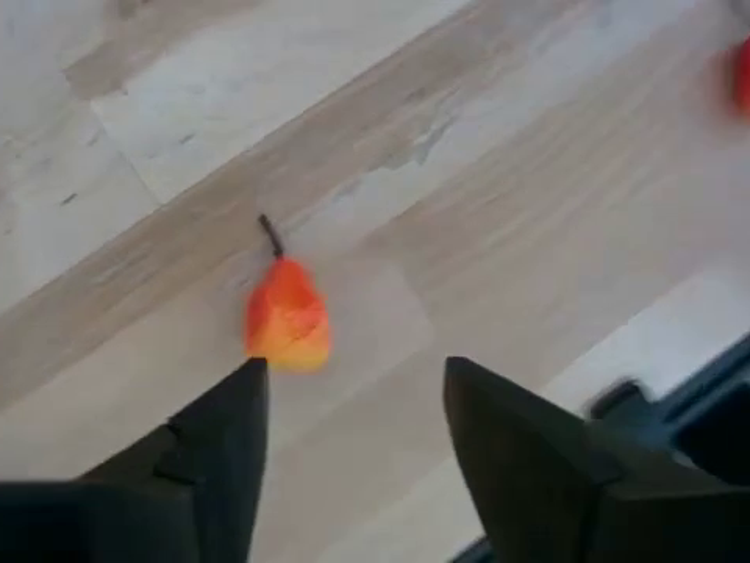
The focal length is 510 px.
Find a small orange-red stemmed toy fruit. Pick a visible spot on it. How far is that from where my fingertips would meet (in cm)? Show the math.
Where the fingertips would meet: pixel (354, 375), depth ≈ 11.0 cm
Small orange-red stemmed toy fruit: pixel (288, 335), depth ≈ 16.0 cm
Forward = object depth − fingertip depth = 16.0 − 11.0 = 5.0 cm
Right of the fingertips ≈ -1.6 cm
Down from the fingertips ≈ -0.4 cm
Distance = √(forward² + right² + down²) = √(5.0² + (-1.6)² + (-0.4)²) = 5.3 cm
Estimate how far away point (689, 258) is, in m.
0.219
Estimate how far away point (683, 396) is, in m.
0.229
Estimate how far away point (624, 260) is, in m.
0.211
